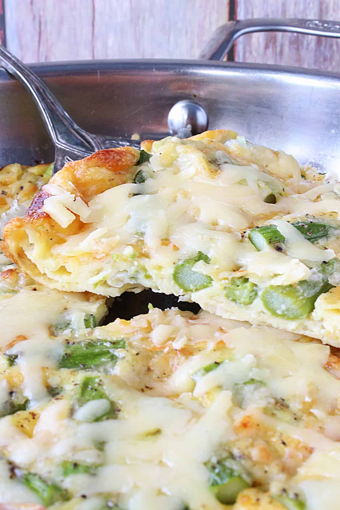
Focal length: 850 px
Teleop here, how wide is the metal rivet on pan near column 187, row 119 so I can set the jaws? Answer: About 17 millimetres.
